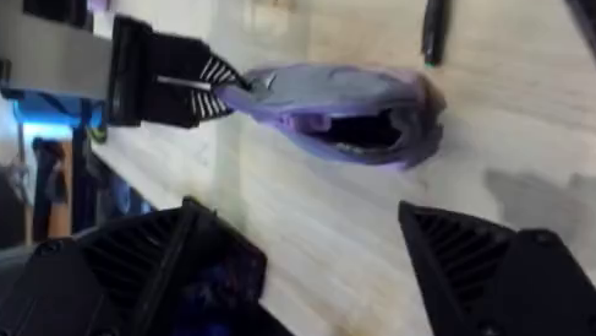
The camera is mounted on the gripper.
Query: What distance separates the point at (x=450, y=87) from the bag seen at (x=351, y=107)?
Result: 8.8 centimeters
Query: distance from camera to the point at (x=180, y=77)?
Result: 42.4 centimeters
Query: By how much does the camera's distance to the point at (x=353, y=271) exceed its distance to the point at (x=383, y=150)?
Result: 10.5 centimeters
